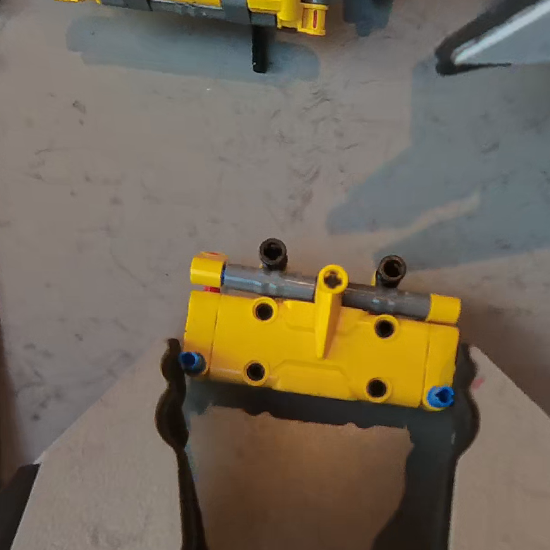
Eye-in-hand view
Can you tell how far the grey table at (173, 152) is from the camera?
7.3 inches
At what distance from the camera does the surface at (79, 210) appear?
7.0 inches
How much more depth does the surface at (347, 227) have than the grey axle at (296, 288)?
1.4 inches
